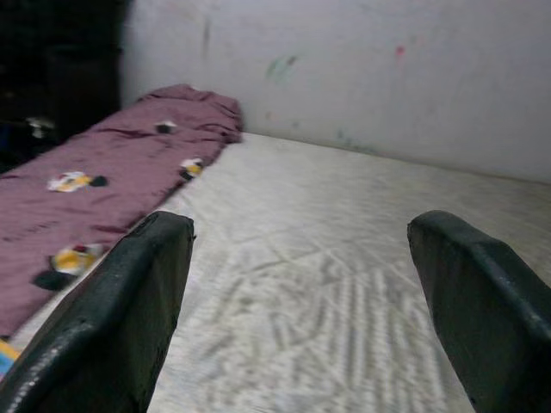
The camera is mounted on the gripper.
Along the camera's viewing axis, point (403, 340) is 576 mm out.
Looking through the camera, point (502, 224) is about 974 mm away.
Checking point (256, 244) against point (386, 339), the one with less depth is point (386, 339).
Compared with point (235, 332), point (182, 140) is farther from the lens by 610 mm.
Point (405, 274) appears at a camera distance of 730 mm.
